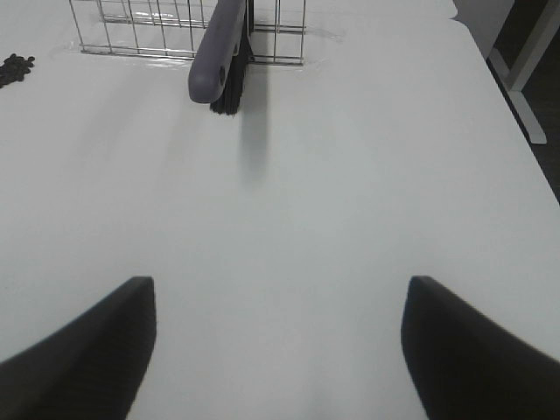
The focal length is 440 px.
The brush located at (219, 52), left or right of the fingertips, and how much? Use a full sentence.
The lateral move that lines the hand up with the brush located at (219, 52) is 4.6cm to the left.

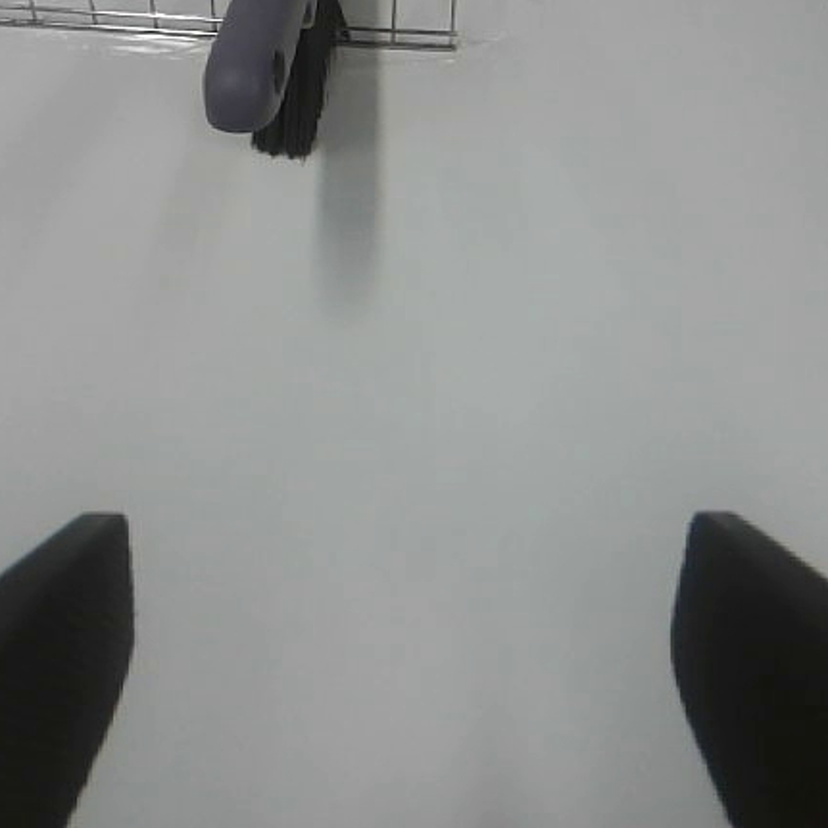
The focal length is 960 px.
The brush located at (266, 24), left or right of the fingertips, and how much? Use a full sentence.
The lateral move that lines the hand up with the brush located at (266, 24) is 4.9cm to the left.

